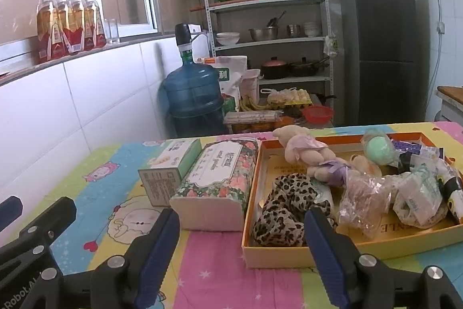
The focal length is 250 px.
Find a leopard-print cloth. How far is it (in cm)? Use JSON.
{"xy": [280, 225], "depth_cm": 22.3}
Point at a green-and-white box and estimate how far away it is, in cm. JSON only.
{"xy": [162, 172], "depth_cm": 30.8}
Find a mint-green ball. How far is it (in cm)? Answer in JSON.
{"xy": [380, 151], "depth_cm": 28.6}
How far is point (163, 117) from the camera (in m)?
1.081
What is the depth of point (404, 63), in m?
1.610
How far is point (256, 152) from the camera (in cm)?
35.9
